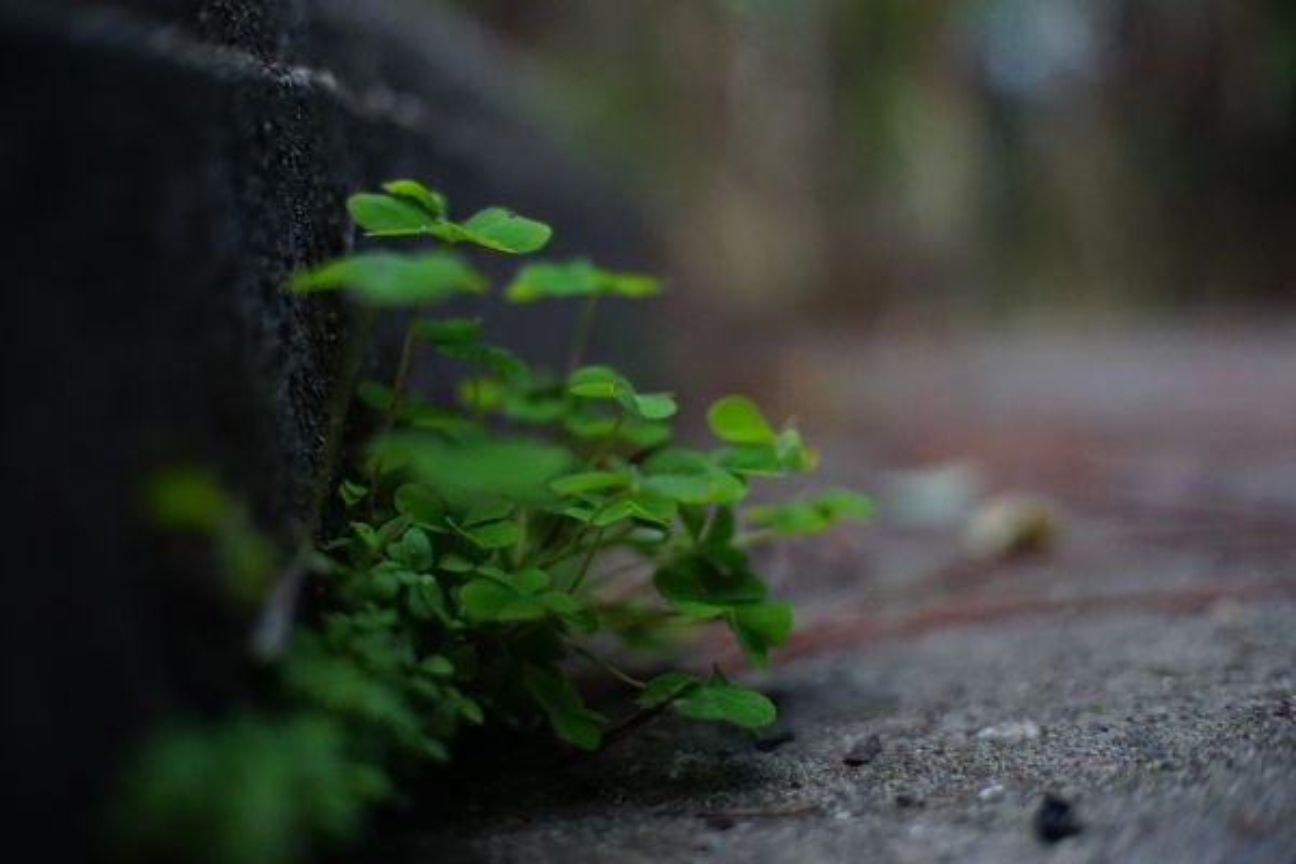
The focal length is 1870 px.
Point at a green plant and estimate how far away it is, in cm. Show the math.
Location: (541, 504)
Endpoints: (351, 201), (752, 729)
Span in the image = √((752 - 351)² + (729 - 201)²) = 663 px
Physical span ≈ 7.3 cm
Distance = focal length · physical span / span in the image = 1870 · 7.3 / 663 = 20.6 cm
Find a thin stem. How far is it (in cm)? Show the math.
Location: (402, 368)
Endpoints: (387, 428), (417, 305)
Span in the image = √((417 - 387)² + (428 - 305)²) = 127 px
Physical span ≈ 1.4 cm
Distance = focal length · physical span / span in the image = 1870 · 1.4 / 127 = 20.6 cm
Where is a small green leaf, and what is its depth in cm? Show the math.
Location: (474, 465)
Endpoints: (370, 454), (562, 471)
Span in the image = √((562 - 370)² + (471 - 454)²) = 193 px
Physical span ≈ 1.7 cm
Distance = focal length · physical span / span in the image = 1870 · 1.7 / 193 = 16.5 cm
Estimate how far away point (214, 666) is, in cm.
16.3
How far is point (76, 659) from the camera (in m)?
0.15
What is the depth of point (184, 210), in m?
0.17
